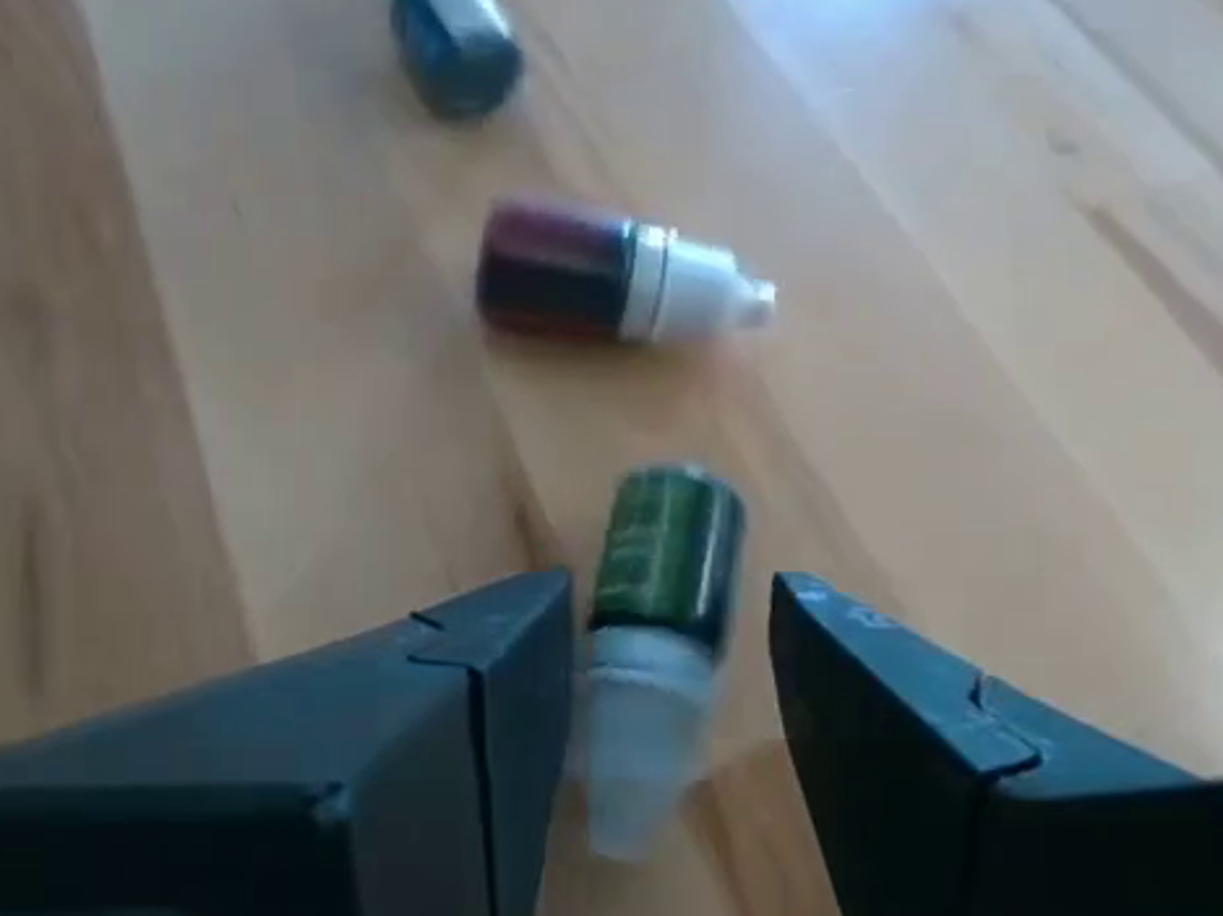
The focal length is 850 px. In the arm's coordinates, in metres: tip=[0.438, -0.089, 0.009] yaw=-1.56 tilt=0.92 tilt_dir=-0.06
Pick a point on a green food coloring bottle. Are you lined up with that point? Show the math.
Green food coloring bottle: at (668, 567)
Spot straight below the gripper: (685, 602)
Gap right in the picture ≈ -0.003 m
Gap up in the picture ≈ 0.003 m
Picture right, in the arm's axes = (cos(yaw), sin(yaw)) = (cos(-1.56), sin(-1.56)) = (0.011, -1.000)
Picture up, in the arm's axes = (-sin(yaw), cos(yaw)) = (1.000, 0.011)
Move = gap right * picture right + gap up * picture up = -0.003 * (0.011, -1.000) + 0.003 * (1.000, 0.011) = (0.003, 0.003) m
Goal = tip + move = (0.438, -0.089) + (0.003, 0.003) = (0.441, -0.086) m
Length of the move = sqrt(0.003^2 + 0.003^2) = 0.004 m
Lined up (within 0.02 m)? 0.004 < 0.02, so yes
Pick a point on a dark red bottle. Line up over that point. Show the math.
Dark red bottle: at (582, 270)
Spot straight below the gripper: (685, 602)
Gap right in the picture ≈ -0.014 m
Gap up in the picture ≈ 0.053 m
Picture right, in the arm's axes = (cos(yaw), sin(yaw)) = (cos(-1.56), sin(-1.56)) = (0.011, -1.000)
Picture up, in the arm's axes = (-sin(yaw), cos(yaw)) = (1.000, 0.011)
Move = gap right * picture right + gap up * picture up = -0.014 * (0.011, -1.000) + 0.053 * (1.000, 0.011) = (0.053, 0.015) m
Goal = tip + move = (0.438, -0.089) + (0.053, 0.015) = (0.491, -0.074) m
Length of the move = sqrt(0.053^2 + 0.015^2) = 0.055 m
Lined up already (within 0.02 m)? 0.055 >= 0.02, so no
